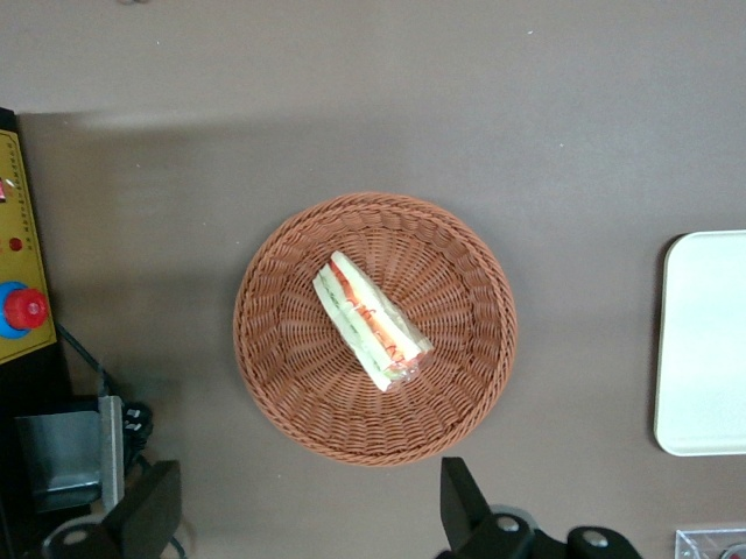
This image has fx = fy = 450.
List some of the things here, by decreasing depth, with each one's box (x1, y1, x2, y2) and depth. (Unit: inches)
- white tray: [655, 231, 746, 455]; 20.8 in
- brown wicker basket: [234, 193, 516, 466]; 20.3 in
- yellow control box: [0, 129, 56, 365]; 18.3 in
- wrapped sandwich: [314, 252, 432, 391]; 16.0 in

